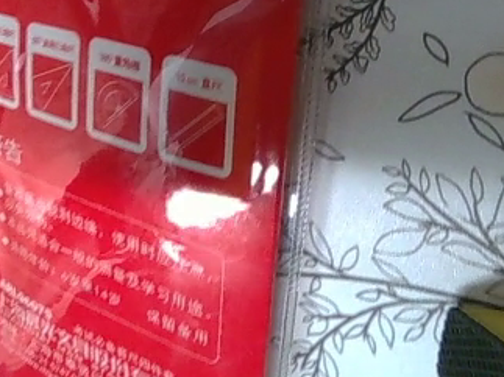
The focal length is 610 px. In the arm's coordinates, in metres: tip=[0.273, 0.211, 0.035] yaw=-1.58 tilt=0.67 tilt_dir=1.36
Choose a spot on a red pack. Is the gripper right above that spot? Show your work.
Red pack: pixel (130, 159)
Where the gripper would land: (251, 293)
Offset right in the image ≈ -0.024 m
Offset up in the image ≈ 0.020 m
Image right, in the arm's axes = (cos(yaw), sin(yaw)) = (cos(-1.58), sin(-1.58)) = (-0.009, -1.000)
Image up, in the arm's axes = (-sin(yaw), cos(yaw)) = (1.000, -0.009)
Move = offset right × image right + offset up × image up = -0.024 × (-0.009, -1.000) + 0.020 × (1.000, -0.009) = (0.020, 0.024) m
New position = tip + move = (0.273, 0.211) + (0.020, 0.024) = (0.293, 0.235) m
Length of the move = √(0.020² + 0.024²) = 0.031 m
Lined up (within 0.02 m)? 0.031 ≥ 0.02, so no
